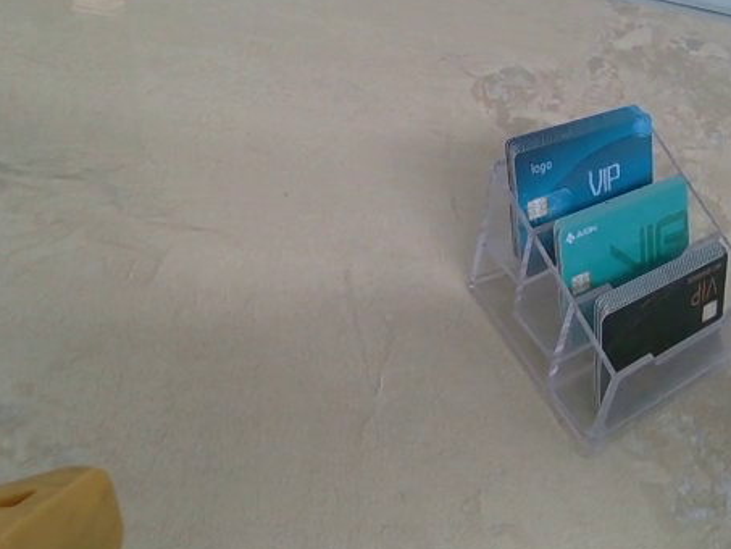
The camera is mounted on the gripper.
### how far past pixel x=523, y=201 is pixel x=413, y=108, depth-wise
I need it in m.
around 0.107 m

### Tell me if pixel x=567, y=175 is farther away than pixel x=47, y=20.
no

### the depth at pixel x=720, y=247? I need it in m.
around 0.281 m

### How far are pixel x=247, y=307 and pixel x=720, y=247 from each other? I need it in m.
around 0.218 m

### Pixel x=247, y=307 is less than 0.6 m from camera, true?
yes

